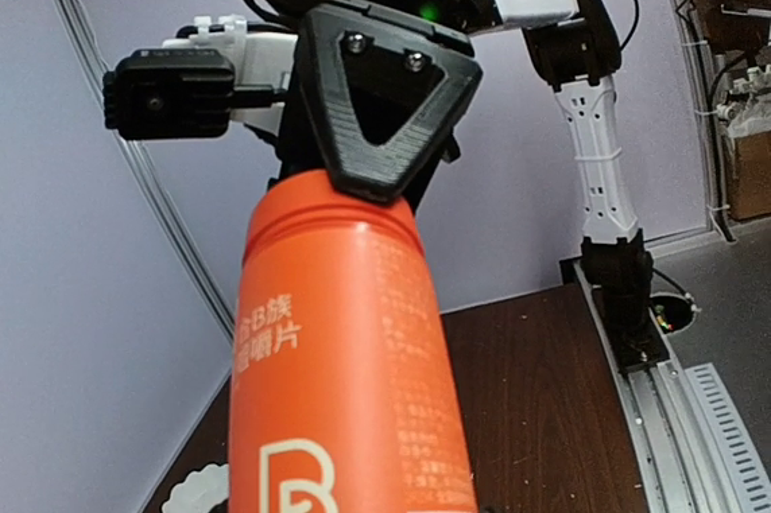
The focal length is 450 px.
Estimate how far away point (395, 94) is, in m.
0.14
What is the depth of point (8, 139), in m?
0.58
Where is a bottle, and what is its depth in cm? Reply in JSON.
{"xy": [353, 502], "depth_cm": 6.5}
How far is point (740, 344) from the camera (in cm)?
42.2
